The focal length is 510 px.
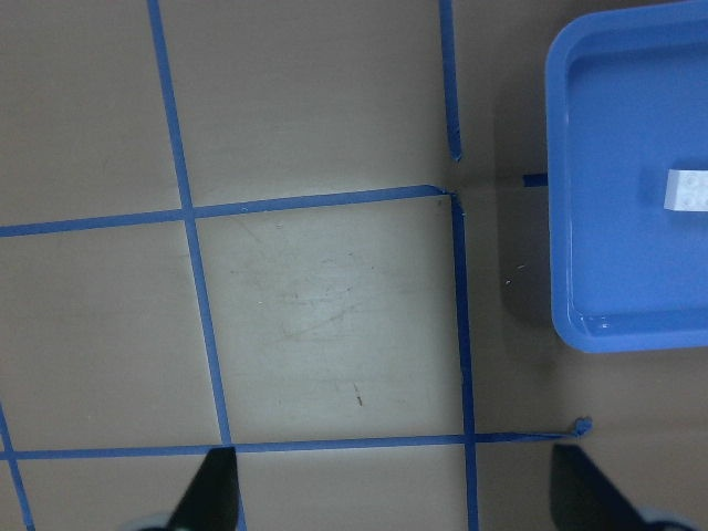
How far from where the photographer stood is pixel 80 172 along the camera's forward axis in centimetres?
46.9

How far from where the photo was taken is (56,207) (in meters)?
0.479

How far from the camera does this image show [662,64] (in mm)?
403

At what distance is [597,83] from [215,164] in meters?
0.328

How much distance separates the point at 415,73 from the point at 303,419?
1.108ft

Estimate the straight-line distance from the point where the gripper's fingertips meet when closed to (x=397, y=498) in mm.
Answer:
398

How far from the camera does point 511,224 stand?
1.457 feet

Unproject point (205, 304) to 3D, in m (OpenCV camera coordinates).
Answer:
(-0.146, 0.038, 0.488)

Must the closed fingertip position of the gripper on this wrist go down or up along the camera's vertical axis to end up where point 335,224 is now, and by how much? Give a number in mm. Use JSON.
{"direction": "up", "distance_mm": 95}

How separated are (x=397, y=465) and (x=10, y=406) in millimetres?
408

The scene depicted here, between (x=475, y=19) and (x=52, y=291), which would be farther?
(x=52, y=291)

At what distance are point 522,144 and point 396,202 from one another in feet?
0.380

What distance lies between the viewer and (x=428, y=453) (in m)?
0.501

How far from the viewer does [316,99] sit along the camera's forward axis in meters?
0.436

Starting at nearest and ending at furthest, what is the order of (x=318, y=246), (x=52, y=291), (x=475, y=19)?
(x=475, y=19) → (x=318, y=246) → (x=52, y=291)

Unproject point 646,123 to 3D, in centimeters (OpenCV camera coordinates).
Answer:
(23.3, -11.5, 41.4)

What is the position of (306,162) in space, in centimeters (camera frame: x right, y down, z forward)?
(-4.5, -9.0, 44.9)

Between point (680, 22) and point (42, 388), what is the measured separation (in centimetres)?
65.6

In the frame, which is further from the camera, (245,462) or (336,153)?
(245,462)

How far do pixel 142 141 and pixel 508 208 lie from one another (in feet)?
1.080

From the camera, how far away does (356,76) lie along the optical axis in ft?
1.406

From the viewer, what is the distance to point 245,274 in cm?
47.7

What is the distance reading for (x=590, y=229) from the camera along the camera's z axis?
0.437 meters

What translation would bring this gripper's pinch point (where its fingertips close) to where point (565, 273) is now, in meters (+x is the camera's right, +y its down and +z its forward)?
(0.157, -0.051, 0.258)

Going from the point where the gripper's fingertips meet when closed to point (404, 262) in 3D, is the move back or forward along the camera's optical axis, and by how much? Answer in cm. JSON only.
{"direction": "forward", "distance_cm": 30.0}

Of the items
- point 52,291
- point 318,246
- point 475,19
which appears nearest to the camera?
point 475,19

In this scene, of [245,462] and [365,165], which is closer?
[365,165]
